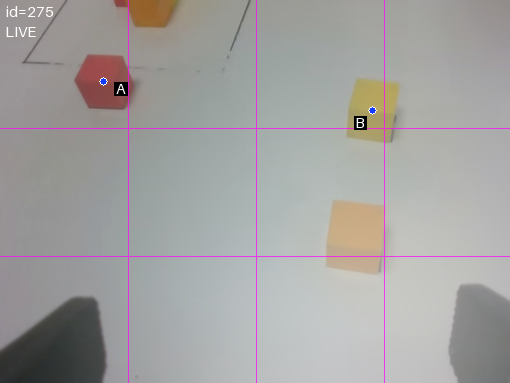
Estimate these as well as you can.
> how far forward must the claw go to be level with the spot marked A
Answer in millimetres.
364 millimetres.
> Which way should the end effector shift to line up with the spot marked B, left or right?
Right.
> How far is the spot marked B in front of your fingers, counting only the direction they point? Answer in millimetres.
315 millimetres.
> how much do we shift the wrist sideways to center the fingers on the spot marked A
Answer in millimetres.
Left by 145 millimetres.
